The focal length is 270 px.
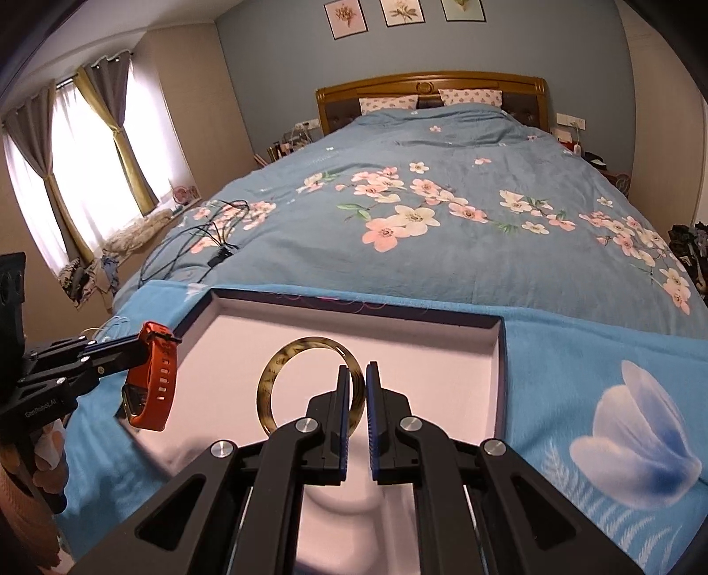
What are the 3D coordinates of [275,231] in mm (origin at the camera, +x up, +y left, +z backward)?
(152, 162, -524)

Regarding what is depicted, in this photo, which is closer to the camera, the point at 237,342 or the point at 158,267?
the point at 237,342

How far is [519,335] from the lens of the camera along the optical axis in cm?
18.6

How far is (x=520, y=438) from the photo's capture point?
0.135 m

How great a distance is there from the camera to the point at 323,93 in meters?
1.731

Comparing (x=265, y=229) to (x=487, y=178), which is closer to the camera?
(x=265, y=229)

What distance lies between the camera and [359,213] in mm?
489

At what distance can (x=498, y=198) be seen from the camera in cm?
58.4

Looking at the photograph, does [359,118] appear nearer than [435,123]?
No

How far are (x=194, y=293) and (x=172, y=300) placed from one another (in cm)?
4.9

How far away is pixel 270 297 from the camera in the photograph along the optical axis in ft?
0.828

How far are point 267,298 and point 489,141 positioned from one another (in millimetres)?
1384

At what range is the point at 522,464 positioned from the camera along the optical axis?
0.055 metres

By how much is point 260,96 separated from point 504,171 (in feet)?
7.968

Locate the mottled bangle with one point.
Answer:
(280, 361)

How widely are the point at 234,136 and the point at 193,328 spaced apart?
2.748 metres

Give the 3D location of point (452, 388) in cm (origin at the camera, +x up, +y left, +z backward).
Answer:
(-5.7, -6.8, -17.6)

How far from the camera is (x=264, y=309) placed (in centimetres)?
26.2
